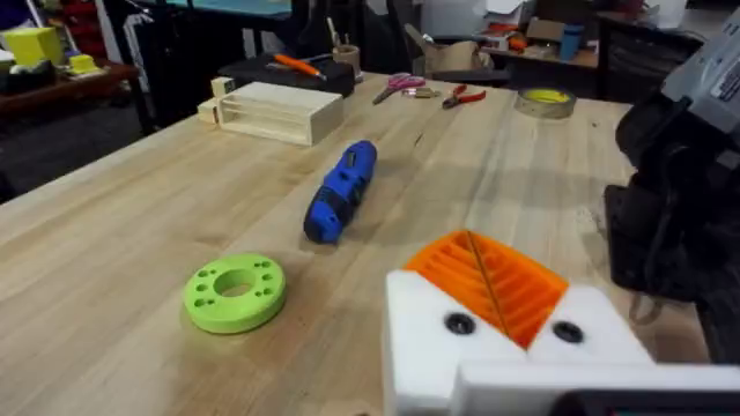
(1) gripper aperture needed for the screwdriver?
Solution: 5.0 cm
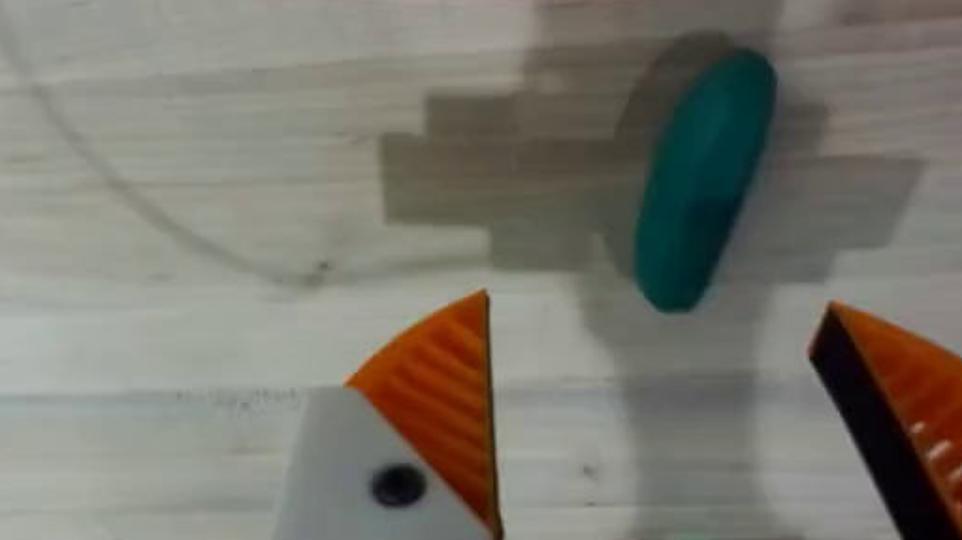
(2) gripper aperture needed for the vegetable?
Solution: 3.0 cm
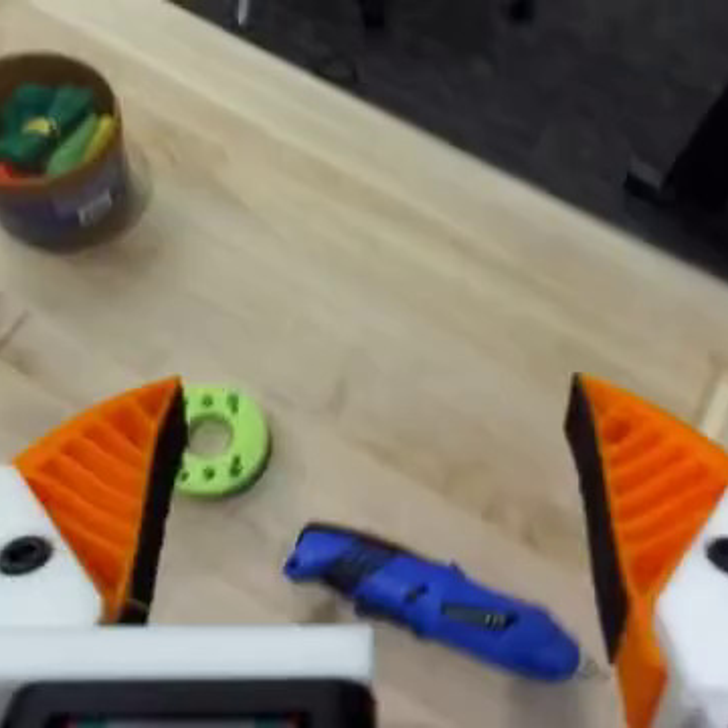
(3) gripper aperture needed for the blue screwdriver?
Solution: 4.9 cm
